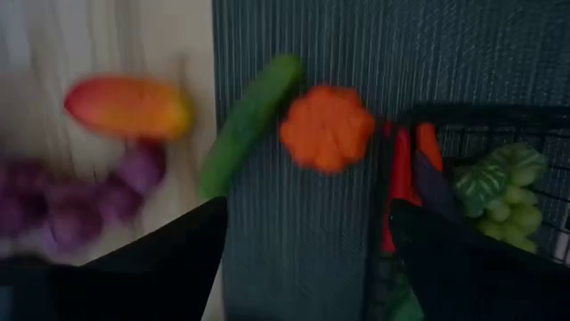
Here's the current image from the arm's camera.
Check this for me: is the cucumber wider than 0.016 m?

yes

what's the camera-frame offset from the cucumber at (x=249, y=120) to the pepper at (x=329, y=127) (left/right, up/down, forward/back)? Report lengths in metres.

right by 0.067 m, down by 0.009 m, back by 0.024 m

